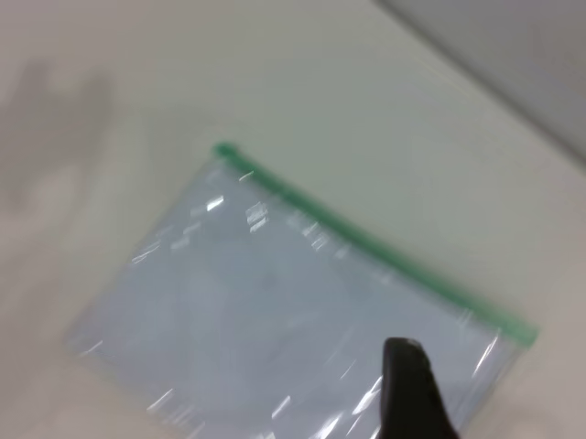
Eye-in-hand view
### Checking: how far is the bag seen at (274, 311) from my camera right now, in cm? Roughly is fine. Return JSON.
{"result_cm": 45}

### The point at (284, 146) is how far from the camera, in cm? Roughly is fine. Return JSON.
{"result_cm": 49}

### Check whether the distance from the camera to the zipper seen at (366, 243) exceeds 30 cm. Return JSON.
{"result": true}

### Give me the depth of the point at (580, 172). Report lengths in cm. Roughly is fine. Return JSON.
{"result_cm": 45}

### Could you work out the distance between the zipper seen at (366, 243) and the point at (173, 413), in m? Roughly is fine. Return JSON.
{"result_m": 0.20}

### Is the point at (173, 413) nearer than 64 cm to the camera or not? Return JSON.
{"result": true}

